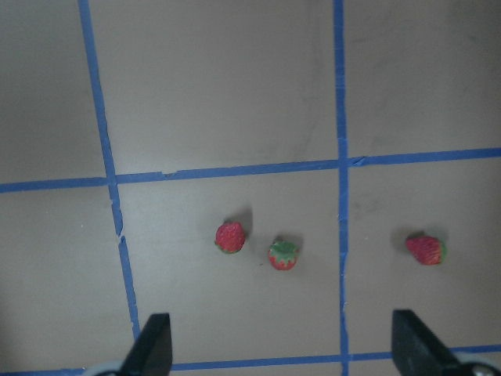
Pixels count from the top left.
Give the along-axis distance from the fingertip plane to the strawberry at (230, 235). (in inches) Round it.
8

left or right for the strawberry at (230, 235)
left

